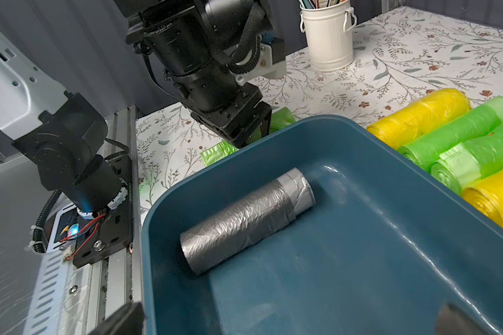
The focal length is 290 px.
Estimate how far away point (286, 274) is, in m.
0.291
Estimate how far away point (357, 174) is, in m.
0.347
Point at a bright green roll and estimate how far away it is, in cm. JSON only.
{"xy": [490, 113], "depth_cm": 34.8}
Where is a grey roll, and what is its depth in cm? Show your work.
Location: (259, 214)
Edge pixels: (184, 257), (310, 185)
Size in the image = sqrt((310 - 184)^2 + (257 - 185)^2) = 145 px
Actual size ≈ 14.4 cm
Depth = focal length * actual size / size in the image = 290 * 14.4 / 145 = 28.8 cm
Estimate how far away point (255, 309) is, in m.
0.275
